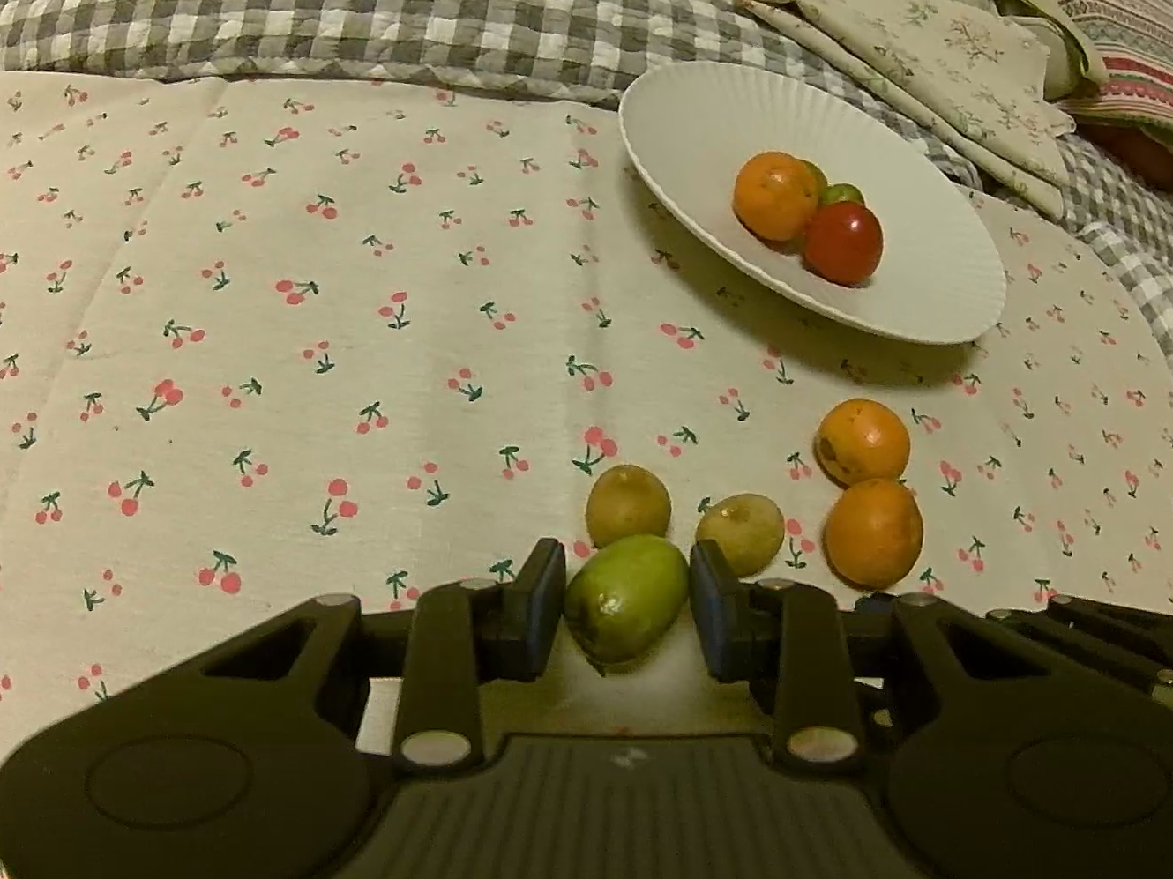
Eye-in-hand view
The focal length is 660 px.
For a time-of-flight sensor at the lens, would the green fruit at [624, 598] or the red tomato at [840, 239] return its echo earlier? Answer the green fruit at [624, 598] or the red tomato at [840, 239]. -> the green fruit
Which image half, left or right, should the arm drop a lid in so it shares a side with the red tomato at [840, 239]? -> right
Which side of the photo, bottom or top, should a crop start from so that the green fruit at [624, 598] disappears before the red tomato at [840, 239]? -> bottom
Moving straight from the camera at a steady speed, which of the red tomato at [840, 239] or the green fruit at [624, 598] would be reached sooner? -> the green fruit
